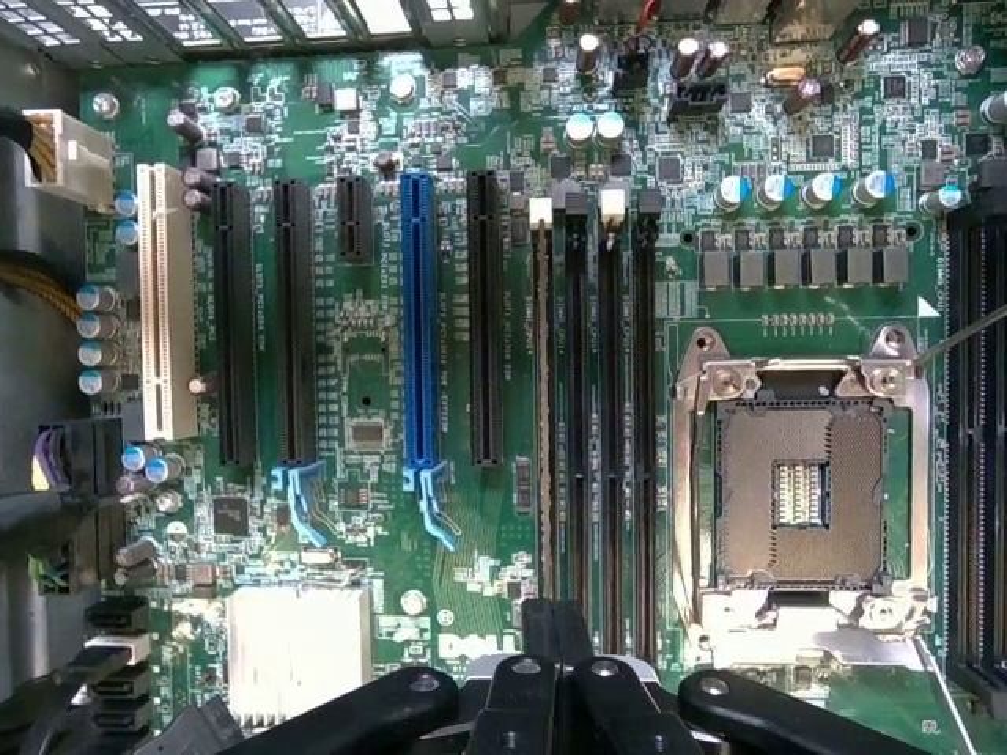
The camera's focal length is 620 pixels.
the bare silver processor socket at (801, 488) width: 0.08 meters
the green motherboard at (379, 394) range from camera: 0.20 meters
